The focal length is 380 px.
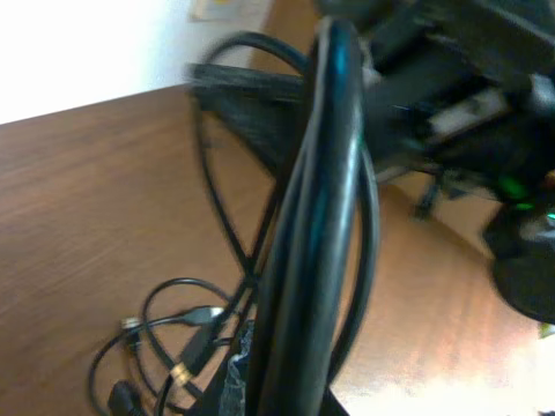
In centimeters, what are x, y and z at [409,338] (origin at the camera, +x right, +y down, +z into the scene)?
(18.4, 18.1, 52.2)

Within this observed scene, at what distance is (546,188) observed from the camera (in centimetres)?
18.1

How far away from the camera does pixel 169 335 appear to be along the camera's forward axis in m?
0.389

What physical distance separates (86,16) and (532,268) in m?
0.559

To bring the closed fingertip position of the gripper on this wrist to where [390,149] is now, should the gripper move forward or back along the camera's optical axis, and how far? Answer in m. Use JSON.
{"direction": "forward", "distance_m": 0.073}

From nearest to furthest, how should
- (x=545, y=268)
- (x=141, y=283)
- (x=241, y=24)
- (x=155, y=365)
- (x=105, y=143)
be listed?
(x=545, y=268) → (x=155, y=365) → (x=141, y=283) → (x=105, y=143) → (x=241, y=24)

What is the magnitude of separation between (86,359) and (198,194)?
0.268 m

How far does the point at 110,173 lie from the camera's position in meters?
0.509

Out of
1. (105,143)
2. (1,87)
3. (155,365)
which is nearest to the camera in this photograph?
(155,365)

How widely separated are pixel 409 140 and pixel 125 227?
38.7 cm

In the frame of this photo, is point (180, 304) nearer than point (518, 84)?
No

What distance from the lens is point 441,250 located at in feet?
2.315

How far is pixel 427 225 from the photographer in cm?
74.9

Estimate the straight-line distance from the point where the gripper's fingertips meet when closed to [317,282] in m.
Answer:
0.050

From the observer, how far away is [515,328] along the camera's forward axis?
0.635m

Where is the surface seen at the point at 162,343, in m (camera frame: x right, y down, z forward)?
(-0.118, 0.139, 0.382)

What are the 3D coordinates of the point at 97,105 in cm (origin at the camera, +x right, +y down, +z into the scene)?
(-28.6, -16.3, 59.3)

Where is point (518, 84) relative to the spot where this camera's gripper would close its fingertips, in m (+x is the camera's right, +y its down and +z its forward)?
(0.083, -0.076, 0.032)

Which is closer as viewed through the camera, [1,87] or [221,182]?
[1,87]

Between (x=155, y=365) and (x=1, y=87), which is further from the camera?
(x=1, y=87)

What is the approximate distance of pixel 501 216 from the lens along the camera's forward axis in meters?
0.206

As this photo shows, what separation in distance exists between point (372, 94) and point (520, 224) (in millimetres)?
103

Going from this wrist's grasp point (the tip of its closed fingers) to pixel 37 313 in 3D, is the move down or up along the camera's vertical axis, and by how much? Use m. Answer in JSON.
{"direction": "down", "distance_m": 0.066}

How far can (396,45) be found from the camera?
0.168m

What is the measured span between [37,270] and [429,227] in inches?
26.00

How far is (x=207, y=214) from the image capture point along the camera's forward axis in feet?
1.737

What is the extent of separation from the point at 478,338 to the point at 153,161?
0.567 metres
